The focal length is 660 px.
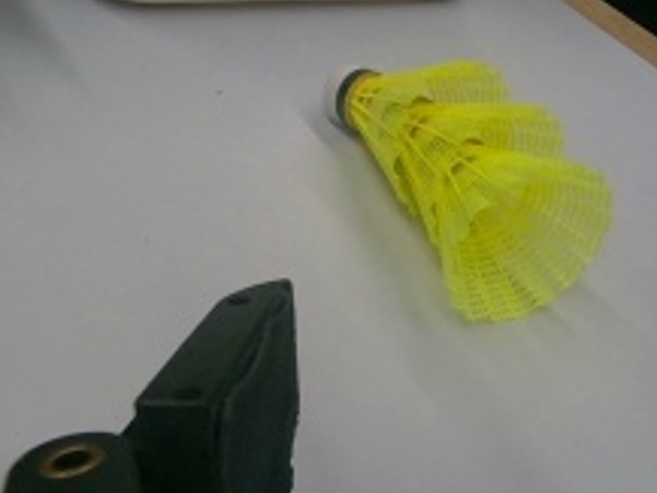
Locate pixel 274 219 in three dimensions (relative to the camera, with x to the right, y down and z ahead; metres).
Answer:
(-0.019, -0.010, 0.254)

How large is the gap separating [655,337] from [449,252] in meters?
0.091

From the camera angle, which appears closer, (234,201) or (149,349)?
(149,349)

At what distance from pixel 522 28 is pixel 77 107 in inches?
11.09

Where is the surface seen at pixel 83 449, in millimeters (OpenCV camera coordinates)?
(-25, 21, 71)

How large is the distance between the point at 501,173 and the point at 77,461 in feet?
0.574

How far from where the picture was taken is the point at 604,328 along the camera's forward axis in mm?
237

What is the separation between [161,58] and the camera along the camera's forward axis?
324mm

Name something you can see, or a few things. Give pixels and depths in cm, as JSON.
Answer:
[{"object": "yellow shuttlecocks", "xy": [476, 186], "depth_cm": 21.5}]

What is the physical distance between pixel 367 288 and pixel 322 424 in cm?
5.8

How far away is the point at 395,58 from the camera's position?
36.4 centimetres

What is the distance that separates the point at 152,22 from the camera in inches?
13.66

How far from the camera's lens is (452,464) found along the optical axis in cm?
18.7

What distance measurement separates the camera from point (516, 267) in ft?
0.789

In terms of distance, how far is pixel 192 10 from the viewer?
363 mm

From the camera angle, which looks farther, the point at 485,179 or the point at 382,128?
the point at 382,128

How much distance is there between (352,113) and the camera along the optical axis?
0.940 feet
